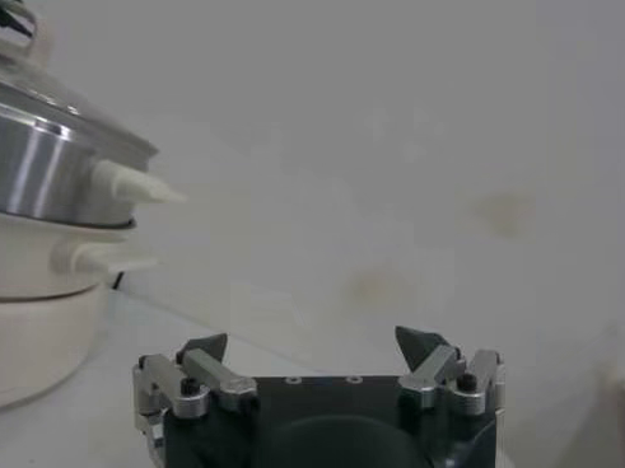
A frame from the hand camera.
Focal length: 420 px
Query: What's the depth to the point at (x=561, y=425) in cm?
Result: 62.8
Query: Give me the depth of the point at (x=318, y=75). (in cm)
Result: 63.4
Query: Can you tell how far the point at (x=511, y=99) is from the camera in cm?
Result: 61.8
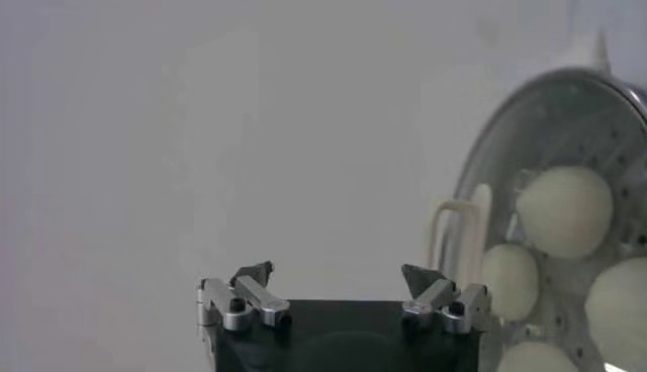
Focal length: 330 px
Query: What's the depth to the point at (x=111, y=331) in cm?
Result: 59.6
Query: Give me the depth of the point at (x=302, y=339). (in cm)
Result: 14.0
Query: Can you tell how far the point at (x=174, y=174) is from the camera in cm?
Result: 60.5
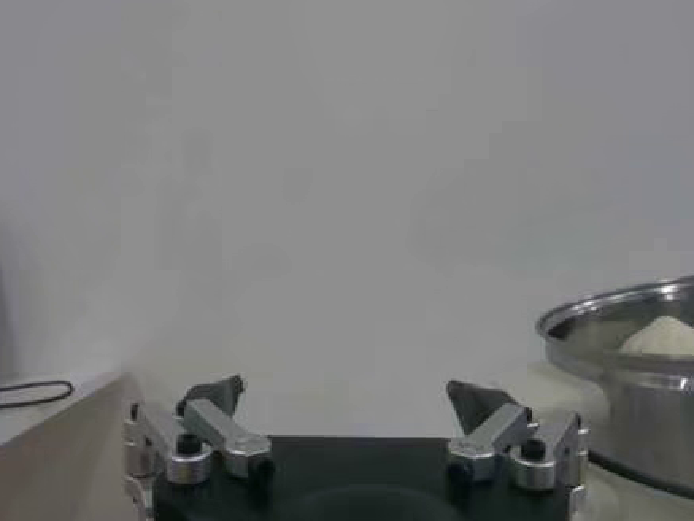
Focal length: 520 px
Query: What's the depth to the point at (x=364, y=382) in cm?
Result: 66.9
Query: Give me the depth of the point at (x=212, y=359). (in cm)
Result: 67.9
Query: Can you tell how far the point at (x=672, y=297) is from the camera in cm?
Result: 47.8
